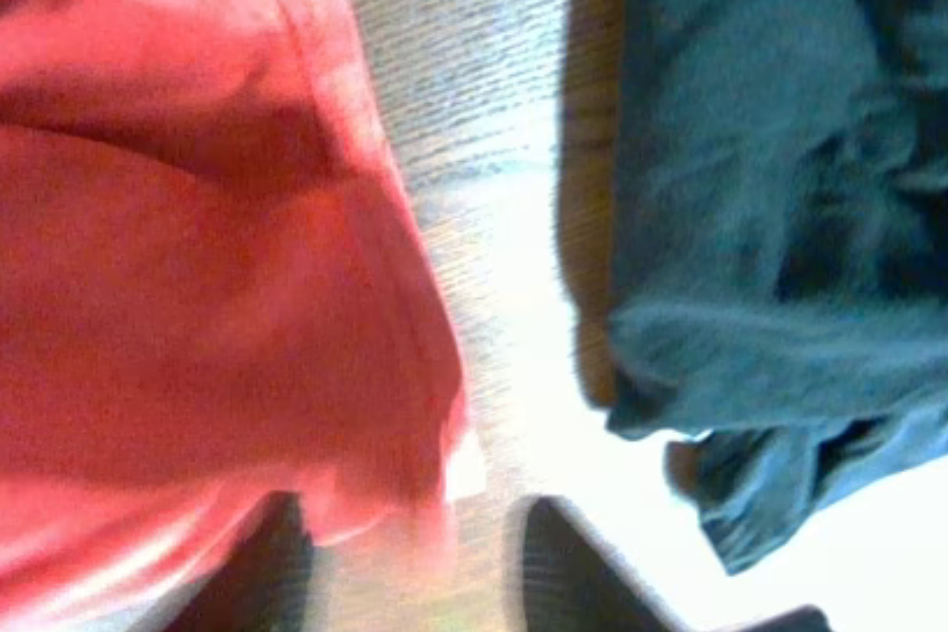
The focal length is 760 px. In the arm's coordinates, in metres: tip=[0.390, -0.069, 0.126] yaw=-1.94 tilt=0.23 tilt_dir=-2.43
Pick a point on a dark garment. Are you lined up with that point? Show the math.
Dark garment: at (891, 154)
Where the gripper would land: (324, 166)
Error right in the picture ~ 0.152 m
Error up in the picture ~ -0.001 m
Picture right, in the arm's axes = (cos(yaw), sin(yaw)) = (cos(-1.94), sin(-1.94)) = (-0.361, -0.933)
Picture up, in the arm's axes = (-sin(yaw), cos(yaw)) = (0.933, -0.361)
Move = error right * picture right + error up * picture up = 0.152 * (-0.361, -0.933) + (-0.001) * (0.933, -0.361) = (-0.056, -0.141) m
Goal = tip + move = (0.390, -0.069) + (-0.056, -0.141) = (0.334, -0.210) m
Distance to move = sqrt((-0.056)**2 + (-0.141)**2) = 0.152 m
Lined up (within 0.02 m)? 0.152 >= 0.02, so no
